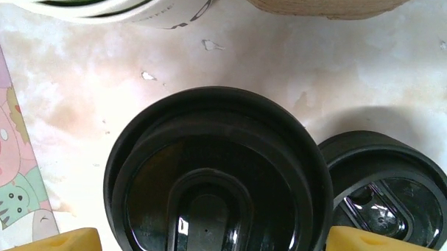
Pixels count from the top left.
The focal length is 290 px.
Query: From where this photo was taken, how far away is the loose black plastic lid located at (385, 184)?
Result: Its depth is about 16.3 centimeters.
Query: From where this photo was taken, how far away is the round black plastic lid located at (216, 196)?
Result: Its depth is about 9.4 centimeters.
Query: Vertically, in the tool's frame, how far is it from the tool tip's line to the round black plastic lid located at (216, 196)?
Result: That's 1.3 centimeters up, gripper frame.
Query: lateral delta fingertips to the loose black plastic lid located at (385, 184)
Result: It comes to 9.8 centimeters right.
